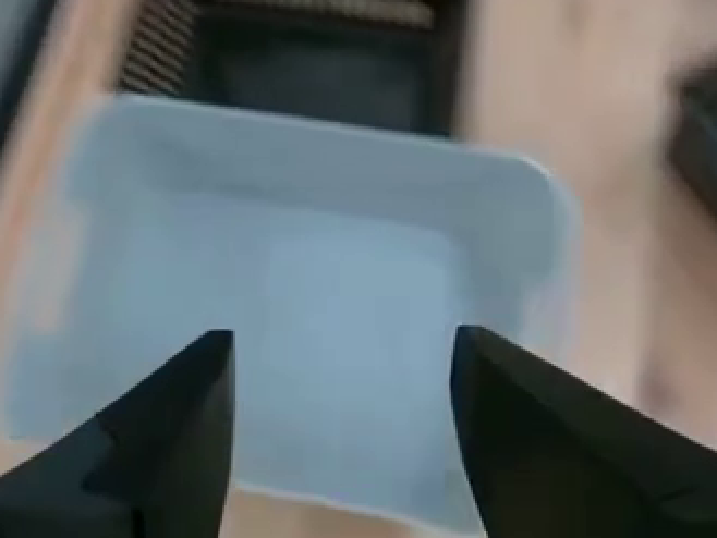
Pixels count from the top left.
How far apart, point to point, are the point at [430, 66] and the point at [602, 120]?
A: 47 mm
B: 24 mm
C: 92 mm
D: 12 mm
C
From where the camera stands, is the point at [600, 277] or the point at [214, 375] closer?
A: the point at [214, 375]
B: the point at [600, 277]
A
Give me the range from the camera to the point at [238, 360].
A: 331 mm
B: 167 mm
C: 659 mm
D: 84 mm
A
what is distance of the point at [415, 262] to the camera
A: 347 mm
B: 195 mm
A
